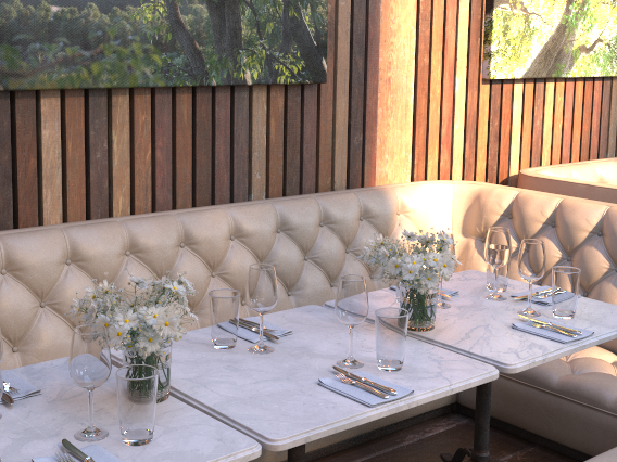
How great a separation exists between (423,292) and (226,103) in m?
1.49

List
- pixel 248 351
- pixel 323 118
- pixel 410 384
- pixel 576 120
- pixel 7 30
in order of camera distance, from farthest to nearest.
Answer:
pixel 576 120 > pixel 323 118 > pixel 7 30 > pixel 248 351 > pixel 410 384

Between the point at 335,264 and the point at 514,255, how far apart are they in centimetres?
86

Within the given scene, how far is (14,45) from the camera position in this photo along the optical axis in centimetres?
331

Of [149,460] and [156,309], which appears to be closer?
[149,460]

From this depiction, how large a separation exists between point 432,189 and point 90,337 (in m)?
2.83

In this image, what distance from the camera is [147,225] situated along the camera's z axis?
12.0 feet

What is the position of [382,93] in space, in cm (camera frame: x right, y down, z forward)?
(36, -66, 460)

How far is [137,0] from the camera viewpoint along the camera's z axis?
358 cm

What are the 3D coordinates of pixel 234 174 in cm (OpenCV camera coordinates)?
(-32, -24, 409)

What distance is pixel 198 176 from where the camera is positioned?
3.98 meters

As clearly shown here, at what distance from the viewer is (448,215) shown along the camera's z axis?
4665 mm

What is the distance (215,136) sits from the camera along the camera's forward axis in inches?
157

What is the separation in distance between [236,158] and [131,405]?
2.12 m

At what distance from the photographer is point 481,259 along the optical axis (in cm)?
452

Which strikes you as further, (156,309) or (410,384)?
(410,384)

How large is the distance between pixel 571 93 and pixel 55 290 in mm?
3419

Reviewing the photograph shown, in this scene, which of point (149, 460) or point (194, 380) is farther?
point (194, 380)

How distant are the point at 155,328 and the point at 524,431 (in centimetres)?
208

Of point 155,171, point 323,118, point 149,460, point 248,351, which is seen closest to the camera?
point 149,460

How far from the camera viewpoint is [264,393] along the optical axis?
243 centimetres

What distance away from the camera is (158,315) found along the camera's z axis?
7.33 ft

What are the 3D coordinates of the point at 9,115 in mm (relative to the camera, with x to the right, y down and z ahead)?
(-1065, -412, 3406)
